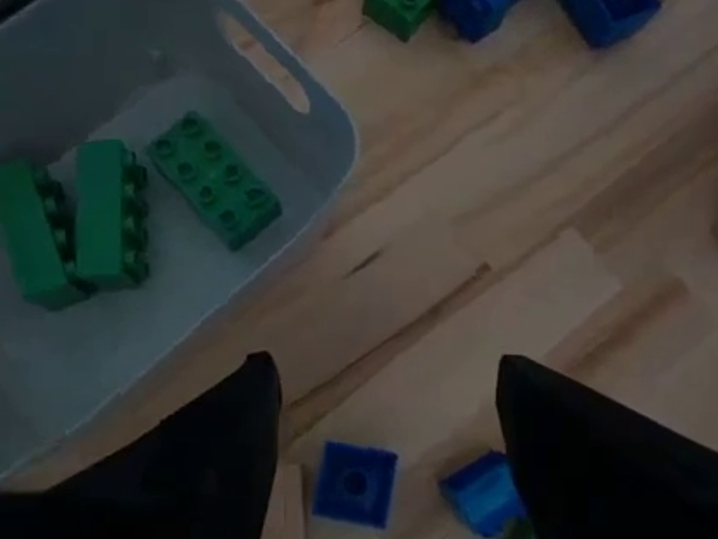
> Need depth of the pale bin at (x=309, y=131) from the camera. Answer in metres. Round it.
0.25 m.
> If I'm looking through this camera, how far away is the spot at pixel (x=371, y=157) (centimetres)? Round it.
30 cm.
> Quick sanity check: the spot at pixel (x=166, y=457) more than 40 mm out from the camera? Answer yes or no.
Yes.
